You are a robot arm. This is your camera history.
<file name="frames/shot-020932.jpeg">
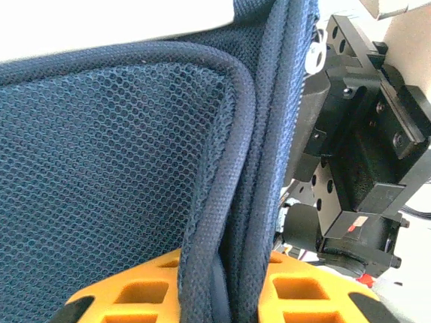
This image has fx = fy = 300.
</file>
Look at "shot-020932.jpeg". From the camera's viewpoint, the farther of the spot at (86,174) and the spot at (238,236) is the spot at (86,174).
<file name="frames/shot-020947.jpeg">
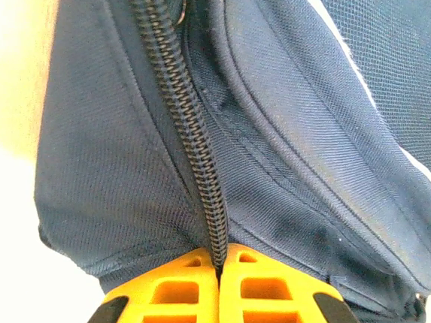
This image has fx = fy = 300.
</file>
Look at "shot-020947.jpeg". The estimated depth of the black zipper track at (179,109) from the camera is 0.069 m.
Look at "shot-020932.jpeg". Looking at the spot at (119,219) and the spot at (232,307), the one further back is the spot at (119,219).
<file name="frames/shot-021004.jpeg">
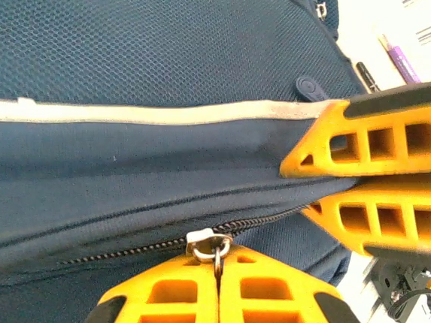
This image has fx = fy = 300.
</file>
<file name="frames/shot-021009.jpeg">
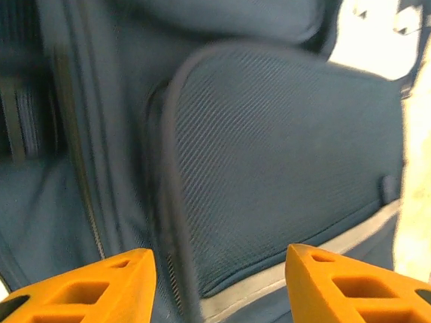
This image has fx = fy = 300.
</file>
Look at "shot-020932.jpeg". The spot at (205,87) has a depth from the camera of 0.099 m.
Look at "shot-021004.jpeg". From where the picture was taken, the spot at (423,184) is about 0.081 m away.
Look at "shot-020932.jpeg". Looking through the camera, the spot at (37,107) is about 0.104 m away.
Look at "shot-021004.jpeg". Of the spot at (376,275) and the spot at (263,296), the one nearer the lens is the spot at (263,296).
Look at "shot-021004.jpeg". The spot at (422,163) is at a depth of 0.074 m.
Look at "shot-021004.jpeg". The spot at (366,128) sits 0.080 m from the camera.
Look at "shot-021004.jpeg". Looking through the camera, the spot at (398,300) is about 0.334 m away.
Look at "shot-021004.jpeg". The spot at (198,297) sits 0.064 m from the camera.
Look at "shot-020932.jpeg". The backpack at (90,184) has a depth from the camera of 0.115 m.
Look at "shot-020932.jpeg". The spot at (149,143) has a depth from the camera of 0.111 m.
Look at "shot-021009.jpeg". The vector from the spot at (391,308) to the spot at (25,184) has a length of 0.164 m.
